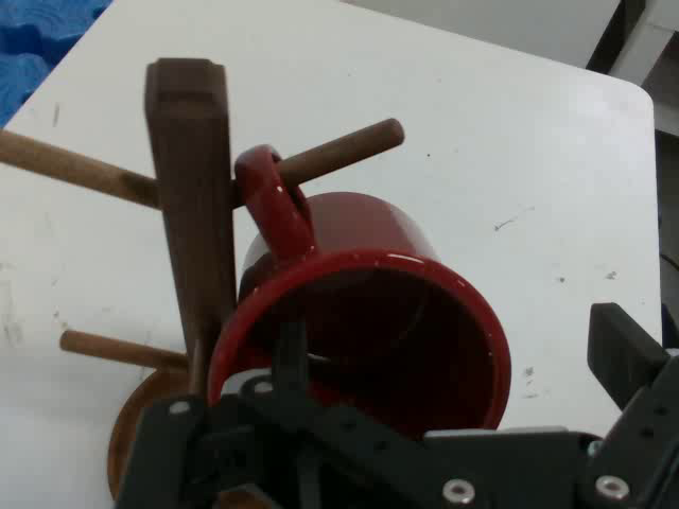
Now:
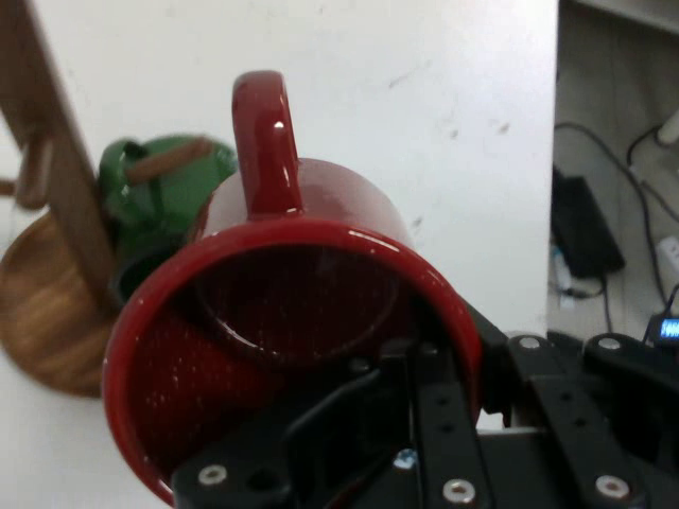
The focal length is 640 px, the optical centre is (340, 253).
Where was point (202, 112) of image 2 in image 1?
hidden
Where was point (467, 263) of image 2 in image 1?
[582, 415]
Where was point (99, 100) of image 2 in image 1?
hidden
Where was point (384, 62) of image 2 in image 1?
[490, 205]
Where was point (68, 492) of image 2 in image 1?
out of view
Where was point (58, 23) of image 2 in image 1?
hidden
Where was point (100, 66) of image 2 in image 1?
hidden
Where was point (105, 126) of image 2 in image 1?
hidden
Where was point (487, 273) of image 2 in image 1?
[604, 427]
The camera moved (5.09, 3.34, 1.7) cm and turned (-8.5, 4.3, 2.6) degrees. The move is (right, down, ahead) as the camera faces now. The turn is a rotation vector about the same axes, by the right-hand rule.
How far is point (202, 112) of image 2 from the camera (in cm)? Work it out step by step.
In image 1: hidden, so can't triangulate
Estimated depth ≈ 51.7 cm
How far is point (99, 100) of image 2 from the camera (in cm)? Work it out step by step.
In image 1: hidden, so can't triangulate
Estimated depth ≈ 50.8 cm
